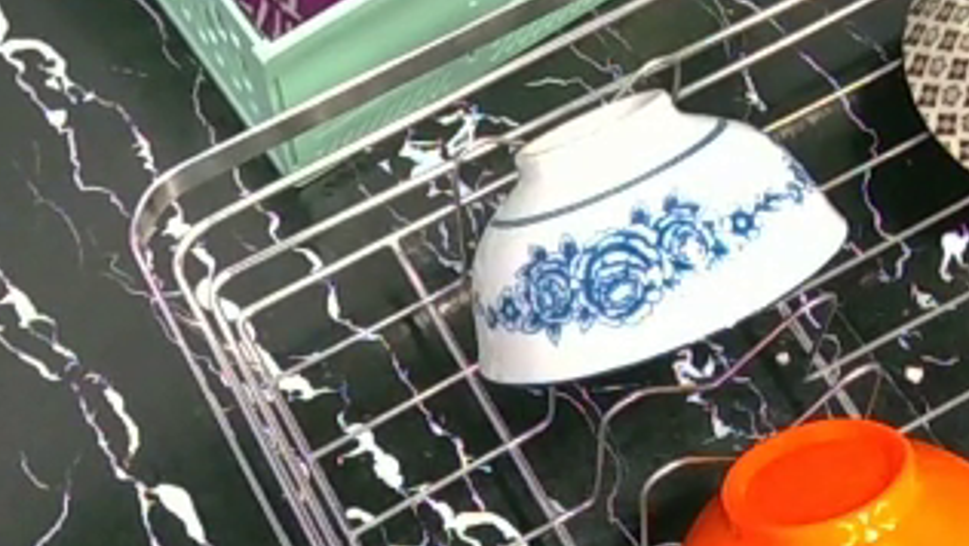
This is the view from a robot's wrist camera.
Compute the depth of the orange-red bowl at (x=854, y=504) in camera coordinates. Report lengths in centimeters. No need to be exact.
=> 31 centimeters
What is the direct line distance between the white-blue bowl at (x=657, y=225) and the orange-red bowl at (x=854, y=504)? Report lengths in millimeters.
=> 89 millimeters
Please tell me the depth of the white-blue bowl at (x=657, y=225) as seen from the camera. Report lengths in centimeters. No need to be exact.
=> 32 centimeters
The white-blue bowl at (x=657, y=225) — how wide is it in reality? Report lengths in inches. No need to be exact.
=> 4 inches
